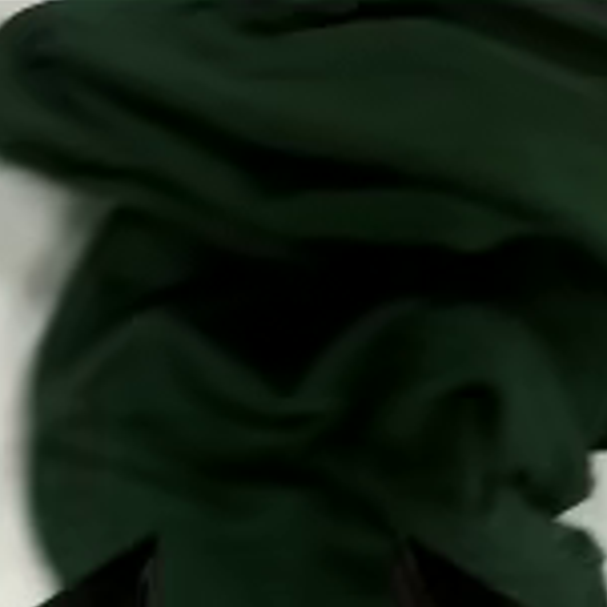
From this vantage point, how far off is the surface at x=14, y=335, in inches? about 11.9 in
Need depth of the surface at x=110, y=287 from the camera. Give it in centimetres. about 30.0 cm
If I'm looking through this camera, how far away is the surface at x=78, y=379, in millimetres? about 294 mm
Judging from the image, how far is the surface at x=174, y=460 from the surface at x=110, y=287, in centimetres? about 6.0 cm
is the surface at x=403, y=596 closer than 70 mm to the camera no
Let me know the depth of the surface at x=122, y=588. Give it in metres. about 0.158 m
